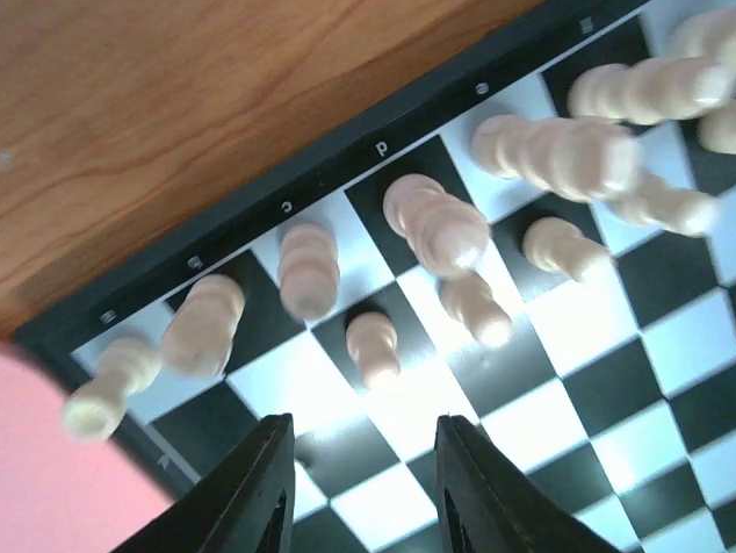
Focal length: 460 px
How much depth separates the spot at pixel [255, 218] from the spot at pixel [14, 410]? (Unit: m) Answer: The gap is 0.025 m.
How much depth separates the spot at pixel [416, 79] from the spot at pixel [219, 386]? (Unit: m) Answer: The gap is 0.021 m.
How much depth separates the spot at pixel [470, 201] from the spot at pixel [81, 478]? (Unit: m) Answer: The gap is 0.031 m.
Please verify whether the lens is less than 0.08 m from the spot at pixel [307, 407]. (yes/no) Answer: no
